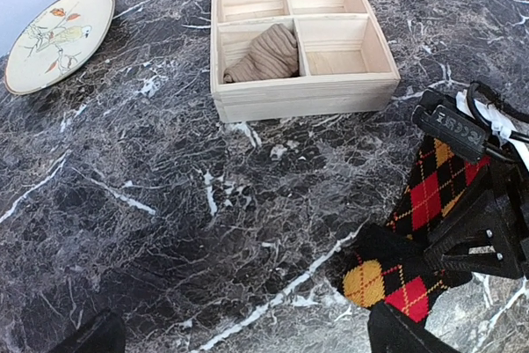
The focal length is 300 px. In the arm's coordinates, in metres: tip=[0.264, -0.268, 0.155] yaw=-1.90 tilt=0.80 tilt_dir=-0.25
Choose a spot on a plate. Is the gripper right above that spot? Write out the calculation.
Plate: pixel (61, 39)
Where the gripper would land: (262, 301)
Error right in the image ≈ -0.274 m
Error up in the image ≈ 0.327 m
Image right, in the arm's axes = (cos(yaw), sin(yaw)) = (cos(-1.90), sin(-1.90)) = (-0.323, -0.946)
Image up, in the arm's axes = (-sin(yaw), cos(yaw)) = (0.946, -0.323)
Move = error right × image right + error up × image up = -0.274 × (-0.323, -0.946) + 0.327 × (0.946, -0.323) = (0.398, 0.154) m
Target = tip + move = (0.264, -0.268) + (0.398, 0.154) = (0.662, -0.114) m
Length of the move = √(0.398² + 0.154²) = 0.427 m
Lined up (within 0.02 m)? 0.427 ≥ 0.02, so no
